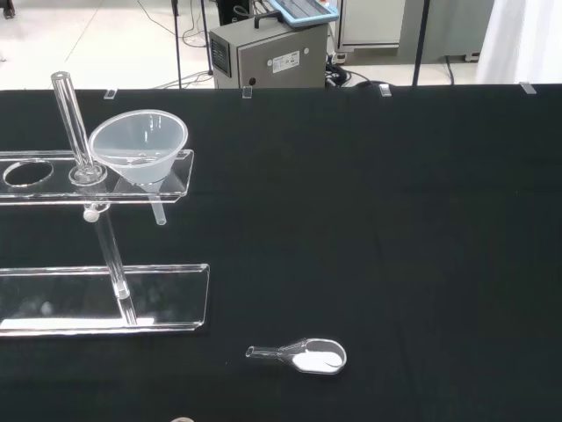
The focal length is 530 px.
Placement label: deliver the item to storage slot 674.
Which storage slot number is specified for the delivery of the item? Storage slot 674.
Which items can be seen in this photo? The photo shows a clear rack, a translucent funnel, a clear rod or tube, a small scoop containing white material, a black-covered table, and a grey metal box with cables in the background.
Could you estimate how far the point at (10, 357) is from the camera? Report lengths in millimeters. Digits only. 578
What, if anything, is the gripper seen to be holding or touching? No gripper is visible in the photo, and nothing is seen being held or touched.
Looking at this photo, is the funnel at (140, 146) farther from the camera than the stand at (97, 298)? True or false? false
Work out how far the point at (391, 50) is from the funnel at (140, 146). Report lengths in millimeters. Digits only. 2305
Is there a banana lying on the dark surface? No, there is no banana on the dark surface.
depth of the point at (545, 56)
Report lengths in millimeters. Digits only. 1620
